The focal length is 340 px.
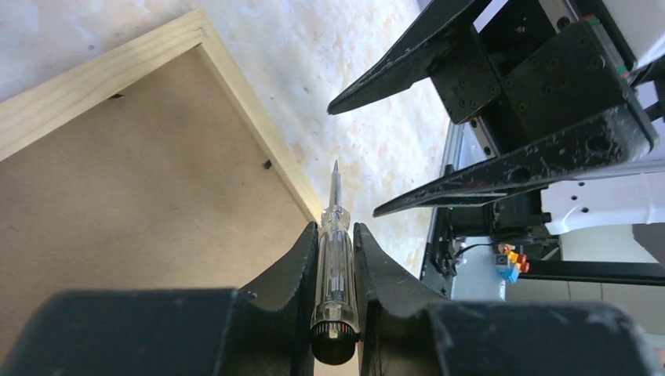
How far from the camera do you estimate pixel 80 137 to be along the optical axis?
5.54 inches

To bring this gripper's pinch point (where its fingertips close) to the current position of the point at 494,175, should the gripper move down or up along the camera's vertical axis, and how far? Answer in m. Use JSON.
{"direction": "up", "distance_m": 0.026}

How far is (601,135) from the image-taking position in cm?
13.5

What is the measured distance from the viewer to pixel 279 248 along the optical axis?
0.23m

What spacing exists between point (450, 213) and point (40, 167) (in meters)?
0.51

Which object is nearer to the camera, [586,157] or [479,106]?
[586,157]

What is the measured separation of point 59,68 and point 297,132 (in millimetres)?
155

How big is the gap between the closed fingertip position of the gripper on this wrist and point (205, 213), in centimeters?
8.3

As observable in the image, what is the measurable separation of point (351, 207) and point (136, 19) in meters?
0.22

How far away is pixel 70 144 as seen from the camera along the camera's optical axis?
5.41 inches

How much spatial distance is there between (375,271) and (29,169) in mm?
134

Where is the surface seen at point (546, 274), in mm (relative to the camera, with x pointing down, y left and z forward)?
(1032, -2480, 4003)

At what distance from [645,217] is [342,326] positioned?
464 millimetres

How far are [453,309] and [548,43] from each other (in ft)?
0.55

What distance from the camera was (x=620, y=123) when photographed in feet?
0.43

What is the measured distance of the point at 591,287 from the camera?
388.6 cm

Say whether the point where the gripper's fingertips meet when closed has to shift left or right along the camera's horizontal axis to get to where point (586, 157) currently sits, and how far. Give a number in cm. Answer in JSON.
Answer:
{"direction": "right", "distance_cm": 10.5}

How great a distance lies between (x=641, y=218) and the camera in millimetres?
393

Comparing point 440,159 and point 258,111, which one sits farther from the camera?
point 440,159

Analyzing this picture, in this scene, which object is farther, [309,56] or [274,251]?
[309,56]

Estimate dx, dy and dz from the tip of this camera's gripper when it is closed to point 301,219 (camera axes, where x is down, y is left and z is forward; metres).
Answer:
(0.005, 0.028, 0.107)

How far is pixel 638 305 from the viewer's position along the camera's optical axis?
362.8 centimetres

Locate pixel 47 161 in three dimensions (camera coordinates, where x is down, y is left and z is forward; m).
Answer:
(-0.010, 0.114, 0.131)

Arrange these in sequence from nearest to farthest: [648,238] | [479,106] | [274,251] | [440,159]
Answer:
[479,106], [274,251], [440,159], [648,238]

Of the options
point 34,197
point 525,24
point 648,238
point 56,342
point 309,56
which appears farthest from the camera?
point 648,238

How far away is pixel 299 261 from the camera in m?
0.10

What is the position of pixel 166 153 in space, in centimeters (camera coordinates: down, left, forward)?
(-1.8, 8.7, 17.2)
